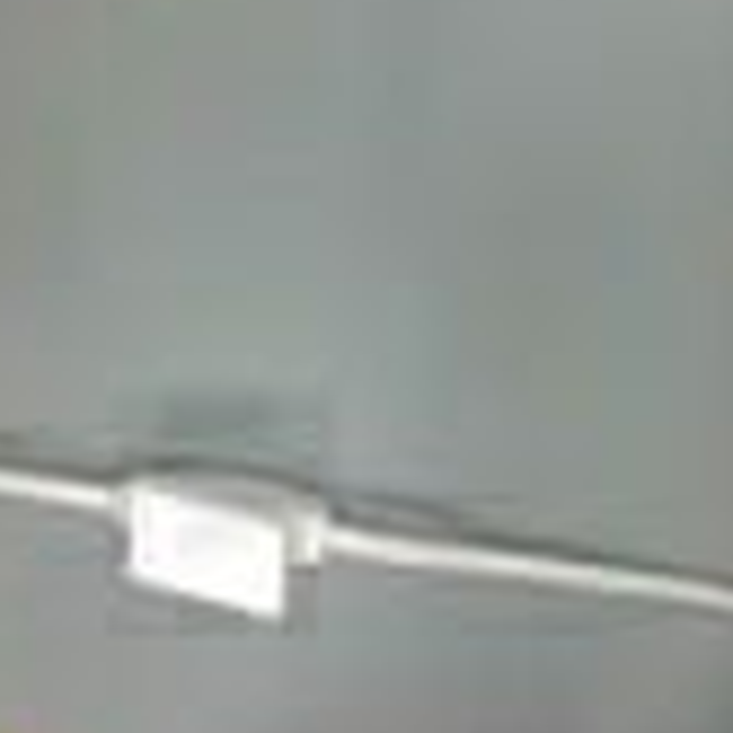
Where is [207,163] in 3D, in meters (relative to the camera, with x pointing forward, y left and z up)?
(0.344, 0.040, 0.051)

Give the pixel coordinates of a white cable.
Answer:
(560, 569)

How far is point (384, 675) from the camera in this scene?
1.318 feet

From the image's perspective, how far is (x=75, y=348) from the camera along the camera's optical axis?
0.366 metres

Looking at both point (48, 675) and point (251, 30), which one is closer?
point (251, 30)

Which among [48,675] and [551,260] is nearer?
[551,260]

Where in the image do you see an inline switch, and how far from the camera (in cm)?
(216, 543), 35.7 cm

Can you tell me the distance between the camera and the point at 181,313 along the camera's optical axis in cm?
36.0

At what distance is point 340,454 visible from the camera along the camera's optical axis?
0.372 metres

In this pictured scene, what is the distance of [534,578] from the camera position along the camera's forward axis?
383mm

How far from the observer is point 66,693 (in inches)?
16.27

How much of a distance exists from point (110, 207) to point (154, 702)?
15.6 cm

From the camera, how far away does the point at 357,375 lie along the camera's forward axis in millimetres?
362

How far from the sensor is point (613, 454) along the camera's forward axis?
365 millimetres

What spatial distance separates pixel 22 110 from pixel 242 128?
0.178 feet

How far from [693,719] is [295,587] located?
0.420ft

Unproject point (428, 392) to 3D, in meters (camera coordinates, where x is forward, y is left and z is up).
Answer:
(0.363, -0.017, -0.007)

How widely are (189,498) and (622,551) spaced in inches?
4.83
